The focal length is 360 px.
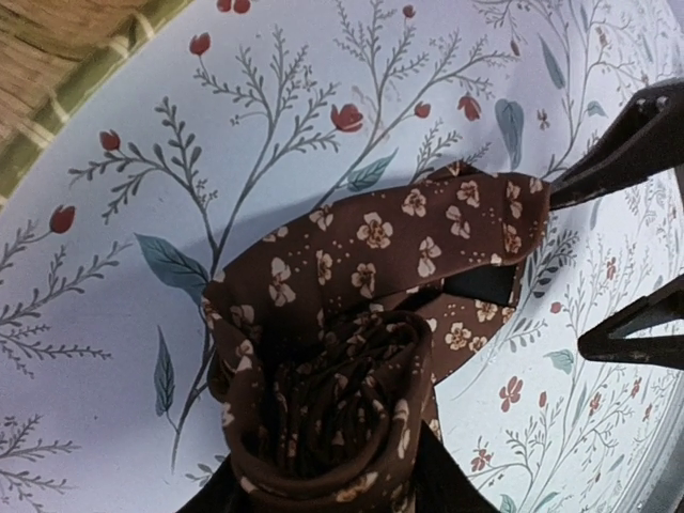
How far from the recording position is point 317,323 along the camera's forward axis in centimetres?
10.0

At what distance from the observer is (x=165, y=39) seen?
0.311ft

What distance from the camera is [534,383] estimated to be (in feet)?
0.512

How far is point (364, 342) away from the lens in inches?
3.79

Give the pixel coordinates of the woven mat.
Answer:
(42, 42)

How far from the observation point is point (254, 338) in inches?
3.68

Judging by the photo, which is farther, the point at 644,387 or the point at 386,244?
the point at 644,387

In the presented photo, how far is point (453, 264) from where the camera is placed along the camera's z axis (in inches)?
4.49

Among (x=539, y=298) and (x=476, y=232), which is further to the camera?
(x=539, y=298)

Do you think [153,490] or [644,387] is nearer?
[153,490]

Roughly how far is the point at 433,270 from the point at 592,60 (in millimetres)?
194

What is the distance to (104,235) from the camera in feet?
0.304

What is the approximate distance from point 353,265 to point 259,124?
0.173 ft

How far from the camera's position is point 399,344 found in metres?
0.090

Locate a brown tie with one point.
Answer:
(406, 247)

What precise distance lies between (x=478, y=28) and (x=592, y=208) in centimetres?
11.5

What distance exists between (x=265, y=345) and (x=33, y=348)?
3.04 inches

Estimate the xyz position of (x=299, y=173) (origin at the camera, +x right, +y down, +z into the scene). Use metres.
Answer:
(-0.012, -0.024, 0.112)

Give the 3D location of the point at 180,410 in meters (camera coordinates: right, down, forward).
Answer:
(-0.051, 0.051, 0.101)
